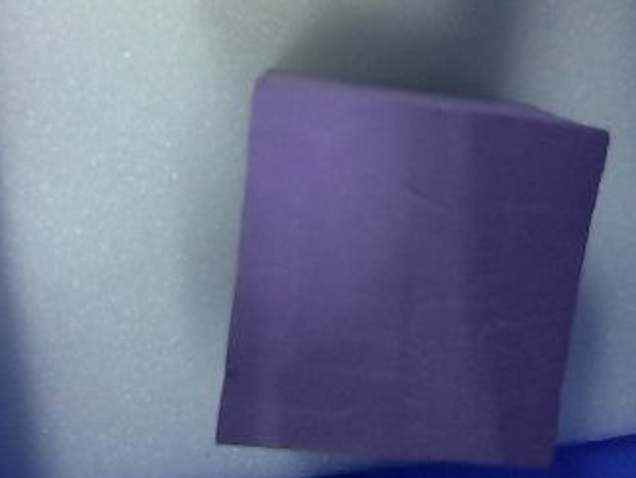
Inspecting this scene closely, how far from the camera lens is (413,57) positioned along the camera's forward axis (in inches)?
7.81

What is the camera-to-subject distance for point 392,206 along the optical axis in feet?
0.463

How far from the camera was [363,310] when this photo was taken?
14.4cm

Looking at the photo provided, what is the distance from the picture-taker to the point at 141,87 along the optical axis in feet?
0.654

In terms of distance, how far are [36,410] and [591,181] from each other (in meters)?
0.140

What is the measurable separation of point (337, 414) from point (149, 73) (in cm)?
9.1

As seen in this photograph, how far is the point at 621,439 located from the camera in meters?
0.225

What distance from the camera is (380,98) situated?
0.138 meters

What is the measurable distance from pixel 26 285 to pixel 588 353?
0.130 m

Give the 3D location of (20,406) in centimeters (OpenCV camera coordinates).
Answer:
(-6.7, 3.8, 21.5)

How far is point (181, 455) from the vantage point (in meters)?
0.217

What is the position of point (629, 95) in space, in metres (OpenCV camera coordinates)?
(0.071, -0.033, 0.200)

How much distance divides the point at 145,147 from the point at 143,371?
0.051m

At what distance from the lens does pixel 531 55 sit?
0.650 ft

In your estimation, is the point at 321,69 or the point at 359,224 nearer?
the point at 359,224

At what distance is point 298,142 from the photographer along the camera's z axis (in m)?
0.139

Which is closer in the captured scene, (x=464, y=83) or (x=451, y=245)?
(x=451, y=245)

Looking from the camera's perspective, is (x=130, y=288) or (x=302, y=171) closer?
(x=302, y=171)

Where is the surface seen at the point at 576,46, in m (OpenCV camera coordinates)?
(0.058, -0.043, 0.198)

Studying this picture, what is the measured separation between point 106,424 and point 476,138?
121 mm

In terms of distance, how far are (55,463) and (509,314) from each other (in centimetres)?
12.3
